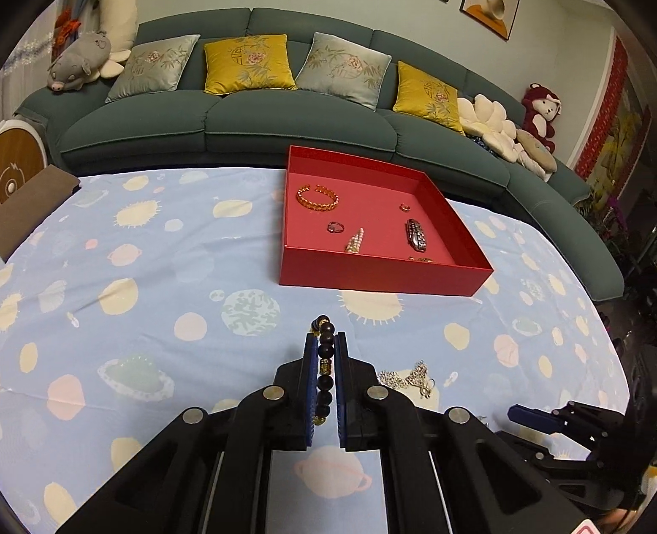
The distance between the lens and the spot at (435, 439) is 0.06 metres.
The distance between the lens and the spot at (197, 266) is 0.24 metres.
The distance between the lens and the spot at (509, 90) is 1.37 metres.
